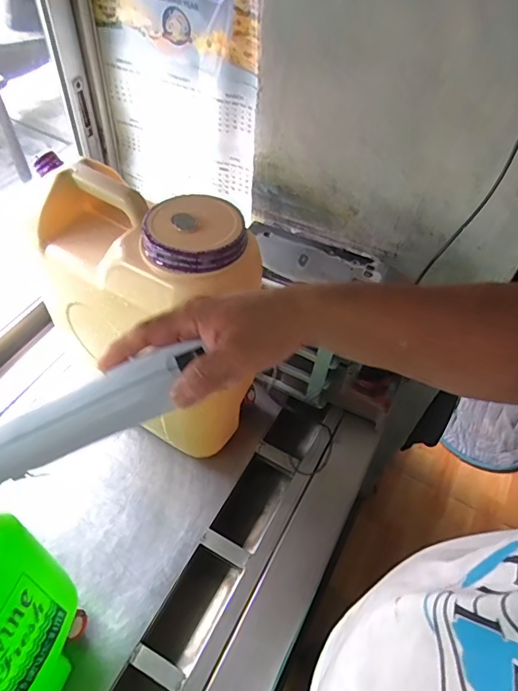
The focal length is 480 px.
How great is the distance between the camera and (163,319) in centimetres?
33.4

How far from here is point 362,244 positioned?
763 mm

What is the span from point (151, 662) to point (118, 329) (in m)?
0.433

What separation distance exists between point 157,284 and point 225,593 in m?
0.468

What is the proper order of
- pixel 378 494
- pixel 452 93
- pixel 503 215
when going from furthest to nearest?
pixel 378 494, pixel 503 215, pixel 452 93

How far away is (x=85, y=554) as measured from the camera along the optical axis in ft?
2.286

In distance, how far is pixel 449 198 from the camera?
0.648 metres

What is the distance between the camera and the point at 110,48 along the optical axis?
0.781 meters

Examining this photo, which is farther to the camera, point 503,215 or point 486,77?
point 503,215

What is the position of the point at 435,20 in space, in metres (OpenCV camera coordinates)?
(0.187, -0.343, 0.506)

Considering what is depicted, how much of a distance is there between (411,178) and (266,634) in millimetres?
664

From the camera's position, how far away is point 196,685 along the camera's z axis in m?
0.636

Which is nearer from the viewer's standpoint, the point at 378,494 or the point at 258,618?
the point at 258,618

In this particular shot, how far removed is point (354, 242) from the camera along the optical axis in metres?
0.766

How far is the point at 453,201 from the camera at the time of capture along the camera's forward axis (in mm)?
650

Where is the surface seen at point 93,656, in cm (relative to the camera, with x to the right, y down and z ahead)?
(-21.7, 40.6, 62.5)

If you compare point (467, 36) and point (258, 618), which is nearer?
point (467, 36)

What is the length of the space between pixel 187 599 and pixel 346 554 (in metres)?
0.596

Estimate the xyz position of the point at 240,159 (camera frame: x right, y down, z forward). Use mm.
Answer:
(-32, -310, 797)

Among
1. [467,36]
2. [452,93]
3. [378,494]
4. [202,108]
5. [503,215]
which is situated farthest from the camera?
[378,494]

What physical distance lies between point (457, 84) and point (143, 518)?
2.339ft

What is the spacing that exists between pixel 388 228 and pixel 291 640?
2.027 ft

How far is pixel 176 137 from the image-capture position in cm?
84.3
